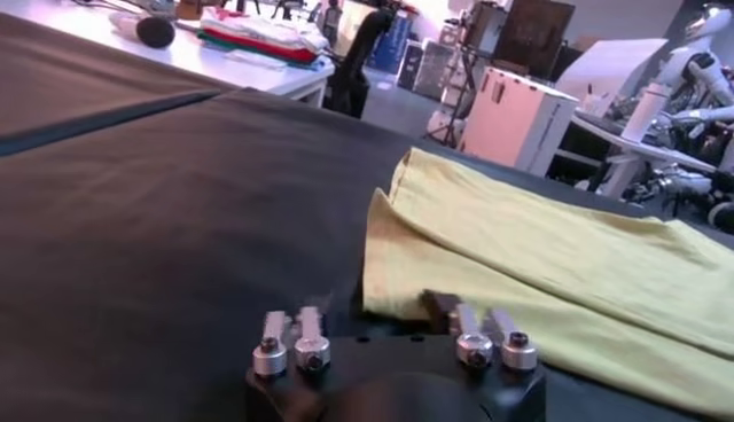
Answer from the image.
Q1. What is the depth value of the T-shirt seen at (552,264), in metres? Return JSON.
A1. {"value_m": 0.34}

